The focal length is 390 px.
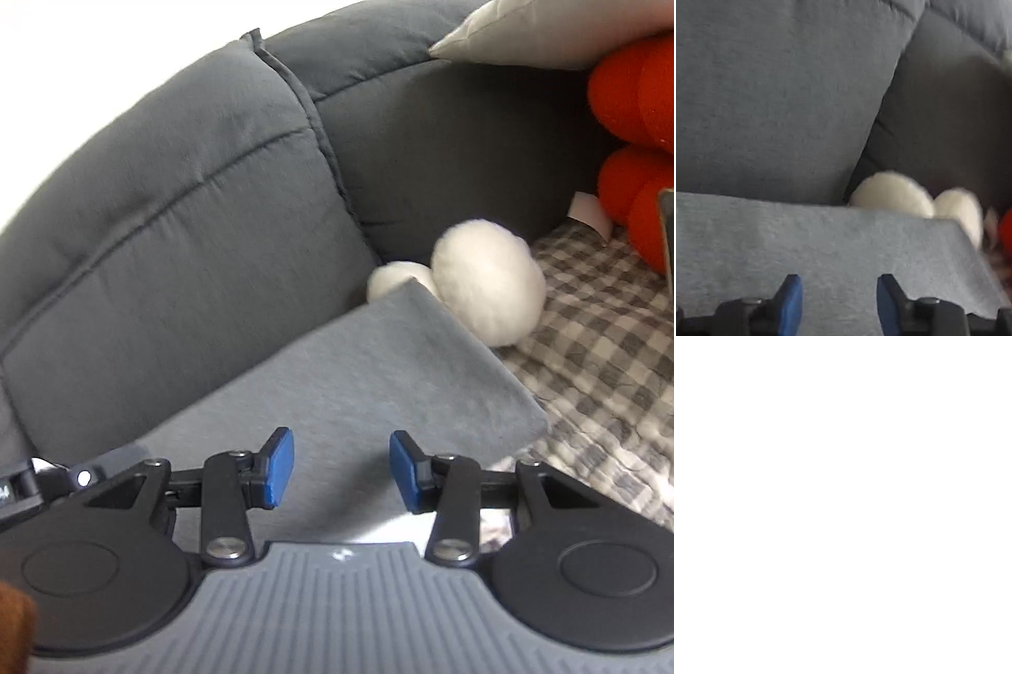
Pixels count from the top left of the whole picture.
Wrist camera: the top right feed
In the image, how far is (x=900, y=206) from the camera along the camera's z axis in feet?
1.228

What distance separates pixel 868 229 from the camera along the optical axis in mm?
254

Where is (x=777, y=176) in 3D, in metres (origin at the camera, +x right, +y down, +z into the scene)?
(-0.060, 0.007, 0.344)

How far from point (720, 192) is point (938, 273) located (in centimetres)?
18.7

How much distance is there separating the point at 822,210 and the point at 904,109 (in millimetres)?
276

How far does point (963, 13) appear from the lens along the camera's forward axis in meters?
0.509

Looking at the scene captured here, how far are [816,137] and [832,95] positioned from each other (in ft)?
0.142

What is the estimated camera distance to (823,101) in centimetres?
35.3

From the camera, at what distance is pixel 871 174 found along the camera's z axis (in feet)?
1.594

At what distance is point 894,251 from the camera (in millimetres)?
251

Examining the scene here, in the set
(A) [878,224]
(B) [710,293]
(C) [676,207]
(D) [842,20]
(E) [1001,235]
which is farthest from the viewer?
(E) [1001,235]

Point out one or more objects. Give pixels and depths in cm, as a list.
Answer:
- grey garment [762, 243]: 20.1 cm

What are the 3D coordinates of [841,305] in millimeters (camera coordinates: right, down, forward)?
(-1, 71, 192)

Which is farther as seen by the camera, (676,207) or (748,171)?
(748,171)

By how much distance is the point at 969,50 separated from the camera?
0.524 m

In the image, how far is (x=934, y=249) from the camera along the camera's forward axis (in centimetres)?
27.9

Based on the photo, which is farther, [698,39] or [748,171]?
[748,171]

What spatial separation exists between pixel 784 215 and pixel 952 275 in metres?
0.135
